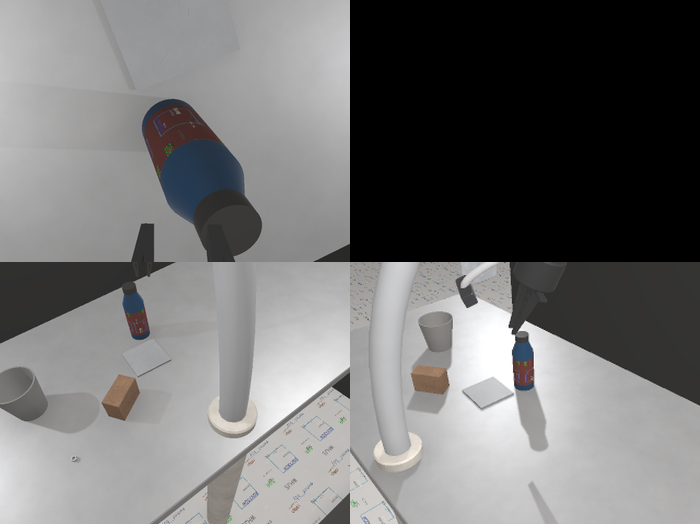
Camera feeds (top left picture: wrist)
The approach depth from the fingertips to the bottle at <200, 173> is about 5.1 centimetres.
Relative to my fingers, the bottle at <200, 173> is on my right.
